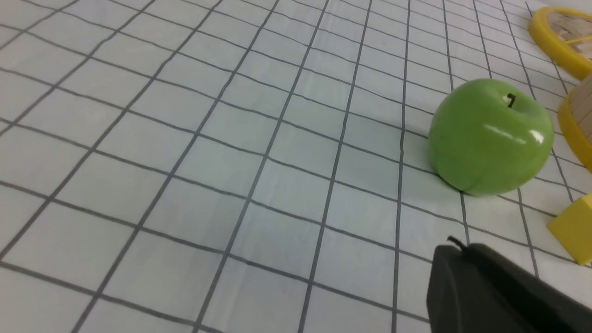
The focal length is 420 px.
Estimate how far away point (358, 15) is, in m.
0.45
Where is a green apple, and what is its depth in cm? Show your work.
Position in the image: (490, 138)
Edges: (438, 108), (539, 171)
Span in the image = √((539 - 438)² + (171 - 108)²) = 119 px
Physical span ≈ 7.5 cm
Distance from the camera = focal length · physical span / span in the image = 420 · 7.5 / 119 = 26.5 cm
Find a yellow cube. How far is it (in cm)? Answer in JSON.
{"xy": [570, 227], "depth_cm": 28.7}
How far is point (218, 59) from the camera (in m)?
0.33
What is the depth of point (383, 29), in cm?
44.6
